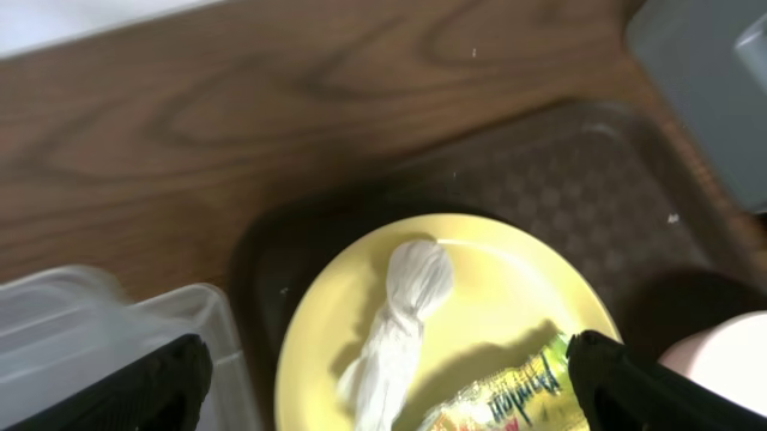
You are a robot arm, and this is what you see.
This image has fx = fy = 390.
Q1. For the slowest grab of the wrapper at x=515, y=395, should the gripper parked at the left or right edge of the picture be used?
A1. left

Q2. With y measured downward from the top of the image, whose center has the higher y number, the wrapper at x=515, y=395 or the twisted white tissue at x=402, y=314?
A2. the wrapper

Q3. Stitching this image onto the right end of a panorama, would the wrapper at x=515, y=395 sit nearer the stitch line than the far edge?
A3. no

